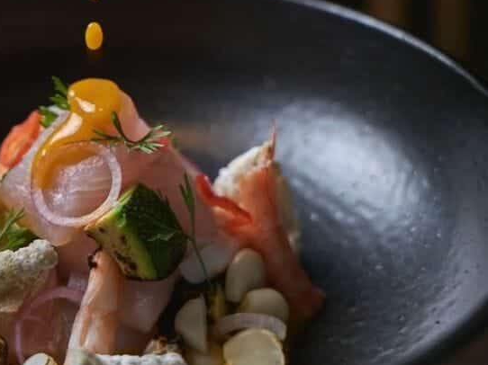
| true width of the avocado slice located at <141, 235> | 2 centimeters |
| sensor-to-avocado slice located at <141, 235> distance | 49 centimeters |
